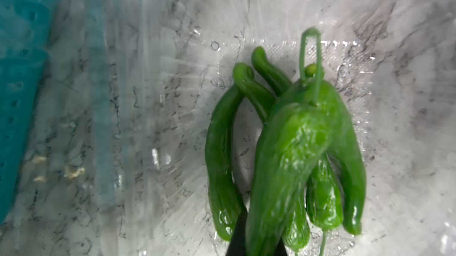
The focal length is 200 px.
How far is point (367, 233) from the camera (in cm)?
13.1
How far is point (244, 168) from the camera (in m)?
0.13
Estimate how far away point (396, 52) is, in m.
0.12
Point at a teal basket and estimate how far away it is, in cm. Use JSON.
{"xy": [11, 43], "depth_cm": 11.8}
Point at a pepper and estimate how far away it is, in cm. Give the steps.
Position in the image: (225, 200)
Endpoints: (223, 95), (226, 240)
Span in the image = √((226 − 223)² + (240 − 95)²) = 145 px
Real span ≈ 8.2 cm
Distance = focal length × real span / span in the image = 200 × 8.2 / 145 = 11.3 cm
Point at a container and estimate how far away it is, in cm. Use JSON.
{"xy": [412, 19], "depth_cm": 11.2}
